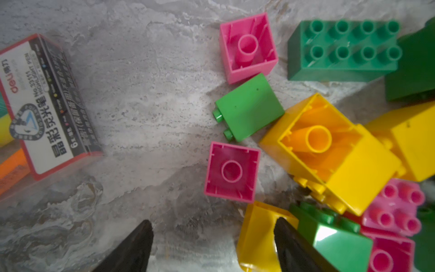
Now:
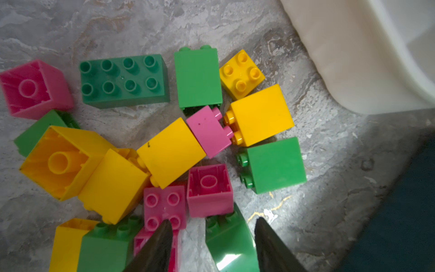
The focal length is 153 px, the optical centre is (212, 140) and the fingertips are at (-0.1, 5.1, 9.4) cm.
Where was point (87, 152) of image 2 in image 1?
[360, 130]
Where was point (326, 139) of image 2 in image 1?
out of view
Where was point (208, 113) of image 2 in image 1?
out of view
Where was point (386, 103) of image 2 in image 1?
out of view
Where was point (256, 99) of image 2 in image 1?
out of view
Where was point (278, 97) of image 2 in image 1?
out of view
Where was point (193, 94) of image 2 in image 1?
out of view
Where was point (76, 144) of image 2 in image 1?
[344, 118]
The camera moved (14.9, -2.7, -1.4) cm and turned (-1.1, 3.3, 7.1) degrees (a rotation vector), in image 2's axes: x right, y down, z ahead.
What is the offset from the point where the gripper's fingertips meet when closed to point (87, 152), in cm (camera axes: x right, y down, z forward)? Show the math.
Match in image 1: (360, 130)
Lens distortion: small
Corrected for the turn = (360, 130) rotated by (1.1, -3.3, -7.1) degrees = (342, 111)
Shift in x = 342 - 87 = 255 px
Pixels from centre = 342 - 212 = 130 px
Depth = (focal length · move right - pixels from centre · move ahead) / shift = (153 · 14.9 - 130 · (-1.4)) / 255 = (2279.7 - (-182)) / 255 = 2461.7 / 255 = 9.7 cm
Right of the camera = (x - centre x) · depth / focal length = (87 - 212) · 9.7 / 153 = -7.9 cm
Down from the camera = (y - centre y) · depth / focal length = (152 - 140) · 9.7 / 153 = 0.8 cm
From the fingertips = (right, down, depth) - fingertips = (-7.9, 0.8, 9.7) - (-0.1, 5.1, 9.4) = (-7.8, -4.3, 0.3) cm
Between the fingers? no
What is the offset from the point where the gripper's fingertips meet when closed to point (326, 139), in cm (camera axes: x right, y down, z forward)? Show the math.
Match in image 1: out of view, so can't triangulate
Depth by eye ≈ 14.4 cm
Right of the camera = (x - centre x) · depth / focal length = (326 - 212) · 14.4 / 153 = 10.7 cm
Down from the camera = (y - centre y) · depth / focal length = (139 - 140) · 14.4 / 153 = -0.1 cm
From the fingertips = (right, down, depth) - fingertips = (10.7, -0.1, 14.4) - (-0.1, 5.1, 9.4) = (10.8, -5.2, 5.0) cm
Between the fingers? no
